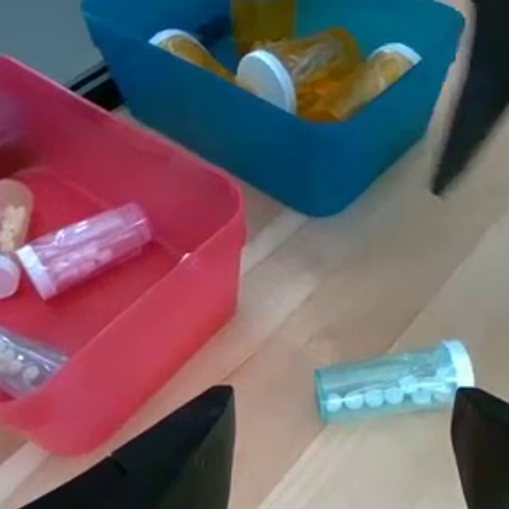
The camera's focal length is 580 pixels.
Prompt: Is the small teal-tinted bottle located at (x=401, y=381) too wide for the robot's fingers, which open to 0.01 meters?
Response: yes

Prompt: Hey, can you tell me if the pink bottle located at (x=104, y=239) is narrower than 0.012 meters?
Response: no

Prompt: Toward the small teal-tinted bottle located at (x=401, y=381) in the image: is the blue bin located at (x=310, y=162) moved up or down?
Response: down

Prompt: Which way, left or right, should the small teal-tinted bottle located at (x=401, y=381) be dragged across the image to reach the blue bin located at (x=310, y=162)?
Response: left

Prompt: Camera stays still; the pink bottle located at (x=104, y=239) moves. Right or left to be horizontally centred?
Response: right

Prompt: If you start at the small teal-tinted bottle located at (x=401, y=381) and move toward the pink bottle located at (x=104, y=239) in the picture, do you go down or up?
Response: up

